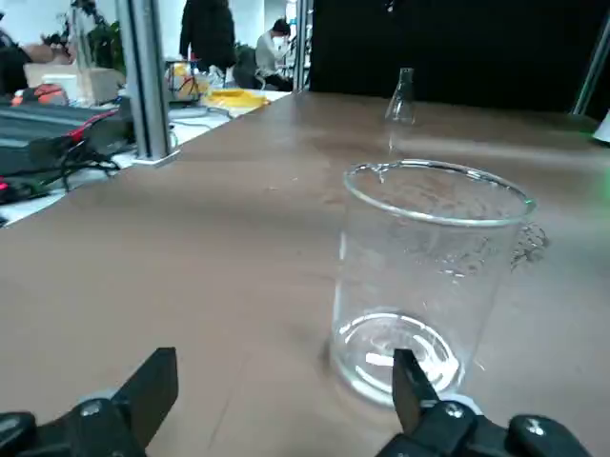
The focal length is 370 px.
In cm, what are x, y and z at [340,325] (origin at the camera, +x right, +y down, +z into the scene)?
(2.1, 5.7, 22.9)

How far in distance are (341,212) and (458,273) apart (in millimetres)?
280

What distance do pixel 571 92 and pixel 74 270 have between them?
1.83 metres

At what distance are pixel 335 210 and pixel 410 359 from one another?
0.34m

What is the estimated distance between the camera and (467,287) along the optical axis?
0.18 metres

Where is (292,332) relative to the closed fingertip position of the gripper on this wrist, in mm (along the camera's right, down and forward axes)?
(-2, 18, 102)

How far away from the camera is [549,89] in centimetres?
148.8

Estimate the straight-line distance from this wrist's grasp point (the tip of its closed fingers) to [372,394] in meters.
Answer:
0.08

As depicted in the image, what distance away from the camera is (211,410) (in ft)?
0.65

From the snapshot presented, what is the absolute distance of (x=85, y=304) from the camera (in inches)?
10.69

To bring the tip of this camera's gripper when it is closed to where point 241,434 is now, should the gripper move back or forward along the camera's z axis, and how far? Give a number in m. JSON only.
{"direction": "forward", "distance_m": 0.032}

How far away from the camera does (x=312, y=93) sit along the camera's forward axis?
1567 millimetres

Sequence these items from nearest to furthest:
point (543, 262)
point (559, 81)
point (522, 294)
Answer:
point (522, 294) → point (543, 262) → point (559, 81)

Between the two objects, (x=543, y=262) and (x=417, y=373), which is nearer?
(x=417, y=373)

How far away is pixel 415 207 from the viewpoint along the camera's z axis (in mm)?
222

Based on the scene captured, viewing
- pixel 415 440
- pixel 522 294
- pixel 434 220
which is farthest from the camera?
pixel 522 294

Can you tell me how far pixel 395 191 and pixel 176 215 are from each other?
0.28 metres

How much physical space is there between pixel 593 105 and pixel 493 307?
1.62 m

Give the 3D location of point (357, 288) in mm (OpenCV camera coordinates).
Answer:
(28, 31, 205)

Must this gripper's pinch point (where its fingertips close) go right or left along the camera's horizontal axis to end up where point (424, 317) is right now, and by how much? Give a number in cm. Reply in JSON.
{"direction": "right", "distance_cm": 7.0}

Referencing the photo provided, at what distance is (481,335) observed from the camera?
0.871 ft

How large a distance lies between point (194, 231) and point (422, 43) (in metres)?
1.46

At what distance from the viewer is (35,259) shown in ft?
1.05

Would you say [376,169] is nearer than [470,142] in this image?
Yes

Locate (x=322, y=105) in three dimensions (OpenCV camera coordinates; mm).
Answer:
(54, -440, 1262)

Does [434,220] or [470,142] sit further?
[470,142]

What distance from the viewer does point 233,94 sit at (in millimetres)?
1265
